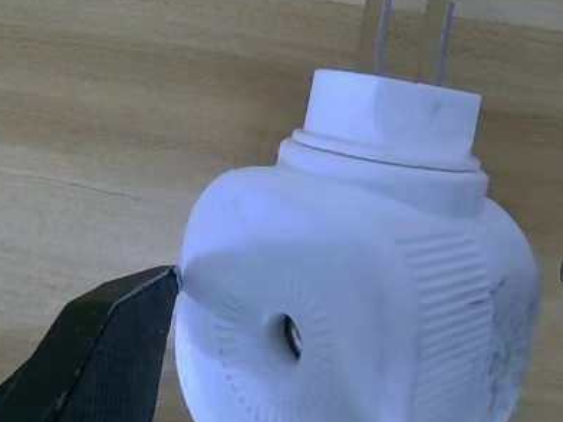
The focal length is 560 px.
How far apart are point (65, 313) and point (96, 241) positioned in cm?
6.2

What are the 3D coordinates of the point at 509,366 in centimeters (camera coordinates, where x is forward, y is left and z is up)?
(8.5, -3.6, -2.5)

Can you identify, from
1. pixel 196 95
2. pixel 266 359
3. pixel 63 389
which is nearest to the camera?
pixel 63 389

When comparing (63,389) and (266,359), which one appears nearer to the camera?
(63,389)

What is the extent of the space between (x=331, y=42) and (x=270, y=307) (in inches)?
2.38

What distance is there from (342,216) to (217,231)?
0.078 ft

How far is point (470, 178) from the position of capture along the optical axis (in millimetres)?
83

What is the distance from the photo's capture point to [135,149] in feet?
0.425

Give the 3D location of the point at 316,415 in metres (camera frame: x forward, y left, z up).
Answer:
(0.085, -0.005, -0.031)

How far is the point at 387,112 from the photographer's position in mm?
82

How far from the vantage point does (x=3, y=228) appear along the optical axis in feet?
0.458

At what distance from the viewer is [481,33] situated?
0.371 ft

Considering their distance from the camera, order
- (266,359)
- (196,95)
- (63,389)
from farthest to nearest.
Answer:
(196,95), (266,359), (63,389)

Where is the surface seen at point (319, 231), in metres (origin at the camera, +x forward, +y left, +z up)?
(0.080, -0.006, -0.003)

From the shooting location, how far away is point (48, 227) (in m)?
0.138

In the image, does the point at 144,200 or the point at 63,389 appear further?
the point at 144,200

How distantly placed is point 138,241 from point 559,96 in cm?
10.0

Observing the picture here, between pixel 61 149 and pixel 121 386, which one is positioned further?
pixel 61 149

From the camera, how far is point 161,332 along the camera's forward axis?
0.097 metres

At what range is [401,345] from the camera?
75mm

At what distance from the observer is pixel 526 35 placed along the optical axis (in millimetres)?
112

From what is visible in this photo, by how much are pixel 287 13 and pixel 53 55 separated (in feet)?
0.173
